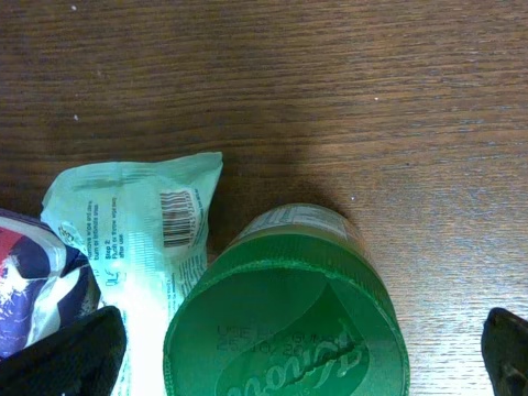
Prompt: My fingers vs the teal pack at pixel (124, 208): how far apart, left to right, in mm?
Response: left 66mm

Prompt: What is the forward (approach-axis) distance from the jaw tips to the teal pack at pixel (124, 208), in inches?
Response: approximately 1.9in

